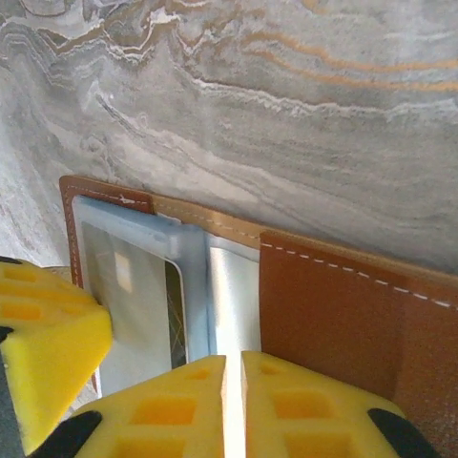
In a straight line, how far is the brown card holder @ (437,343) from the fingertips? Answer in a sentence.
The brown card holder lies roughly 5.0 cm from the fingertips.
